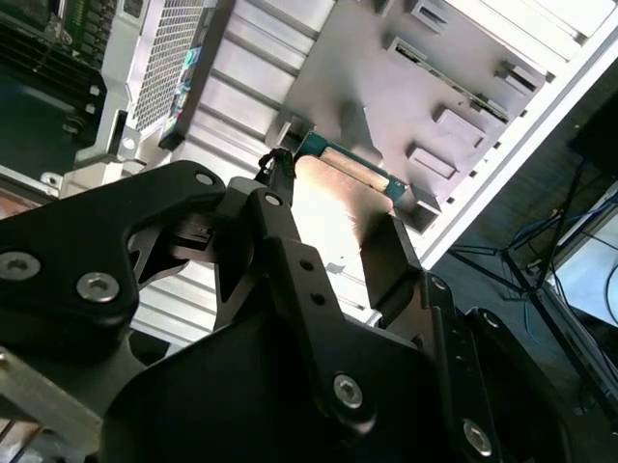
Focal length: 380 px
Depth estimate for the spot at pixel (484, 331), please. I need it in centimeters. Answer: 11 cm
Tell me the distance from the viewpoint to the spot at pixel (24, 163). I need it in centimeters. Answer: 29 cm
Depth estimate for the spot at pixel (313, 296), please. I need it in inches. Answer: 3 in
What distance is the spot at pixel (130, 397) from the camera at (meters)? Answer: 0.06 m
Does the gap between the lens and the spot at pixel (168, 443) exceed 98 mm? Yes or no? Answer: no
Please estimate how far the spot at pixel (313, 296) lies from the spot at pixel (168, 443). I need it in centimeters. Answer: 4 cm
